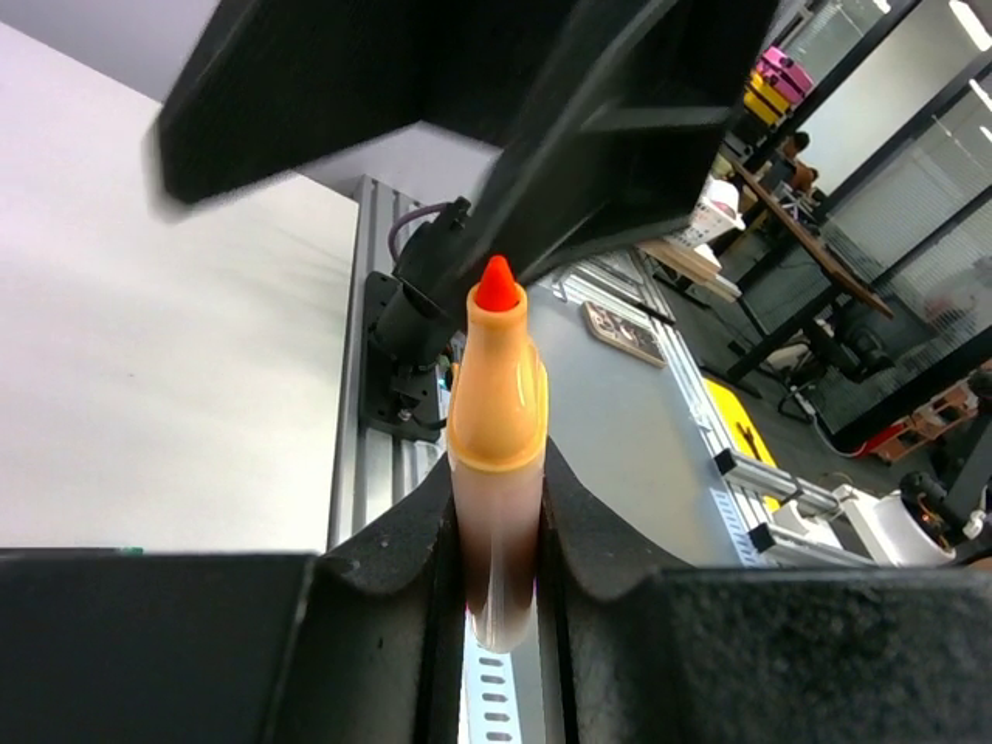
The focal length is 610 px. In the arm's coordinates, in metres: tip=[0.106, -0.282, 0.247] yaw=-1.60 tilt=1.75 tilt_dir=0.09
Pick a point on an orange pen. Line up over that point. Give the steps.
Orange pen: at (496, 419)
Going straight down, the gripper lands: below the image
Offset right in the image: about -0.027 m
Offset up in the image: about -0.044 m, after correcting for the viewing angle (in raw pixels, the point is above the landing spot)
Image right, in the arm's axes = (cos(yaw), sin(yaw)) = (cos(-1.60), sin(-1.60)) = (-0.029, -1.000)
Image up, in the arm's axes = (-sin(yaw), cos(yaw)) = (1.000, -0.029)
Move = offset right * image right + offset up * image up = -0.027 * (-0.029, -1.000) + (-0.044) * (1.000, -0.029) = (-0.043, 0.028) m
Goal = tip + move = (0.106, -0.282) + (-0.043, 0.028) = (0.063, -0.254) m
Length of the move = sqrt((-0.043)^2 + 0.028^2) = 0.051 m
Already lined up (within 0.02 m)? 0.051 >= 0.02, so no
